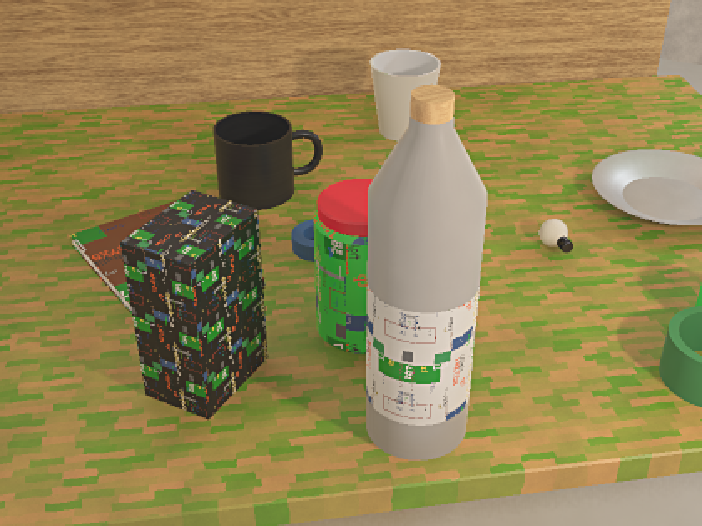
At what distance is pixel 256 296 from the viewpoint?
860mm

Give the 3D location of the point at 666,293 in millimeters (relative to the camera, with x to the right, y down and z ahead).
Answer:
(330, 31, 999)

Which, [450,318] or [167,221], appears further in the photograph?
[167,221]

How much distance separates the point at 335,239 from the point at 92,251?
12.85 inches

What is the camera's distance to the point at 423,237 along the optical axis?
2.225 feet

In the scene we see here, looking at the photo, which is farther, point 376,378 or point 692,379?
point 692,379

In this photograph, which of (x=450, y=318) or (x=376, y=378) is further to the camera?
(x=376, y=378)

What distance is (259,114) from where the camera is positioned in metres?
1.16

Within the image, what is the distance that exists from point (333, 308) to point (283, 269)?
0.520 feet

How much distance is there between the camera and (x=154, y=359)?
0.84 meters

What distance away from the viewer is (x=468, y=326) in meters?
0.74

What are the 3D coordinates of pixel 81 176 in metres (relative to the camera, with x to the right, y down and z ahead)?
(-0.332, -0.107, 1.204)

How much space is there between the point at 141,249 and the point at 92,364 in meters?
0.19

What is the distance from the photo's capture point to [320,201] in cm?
86.5

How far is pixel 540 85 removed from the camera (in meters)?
1.43

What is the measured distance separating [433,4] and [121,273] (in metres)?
0.70

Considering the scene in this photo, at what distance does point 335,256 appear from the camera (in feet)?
2.81
